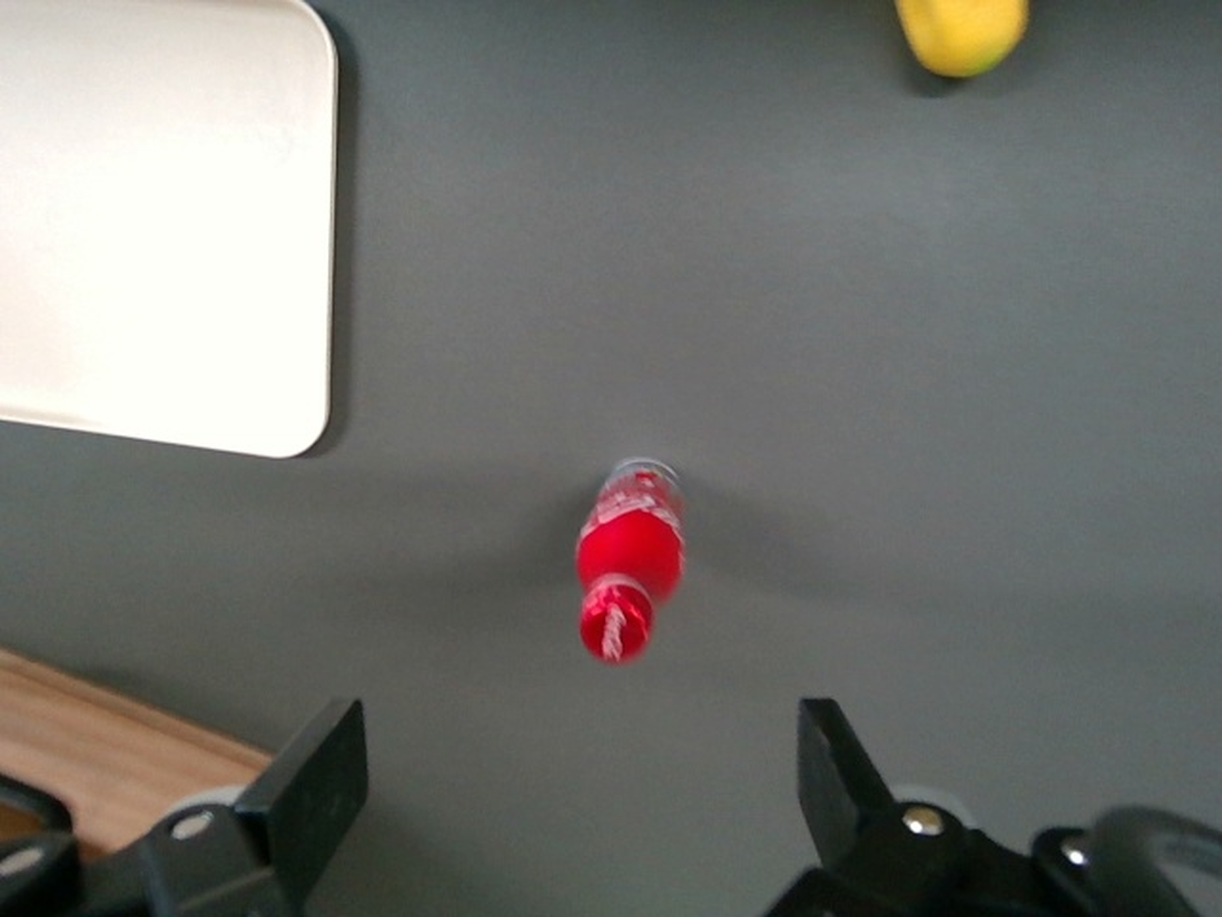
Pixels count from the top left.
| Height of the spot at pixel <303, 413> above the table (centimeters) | 0.0 |
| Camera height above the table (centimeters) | 44.3 |
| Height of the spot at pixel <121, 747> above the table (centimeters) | 4.4 |
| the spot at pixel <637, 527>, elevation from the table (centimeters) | 12.4 |
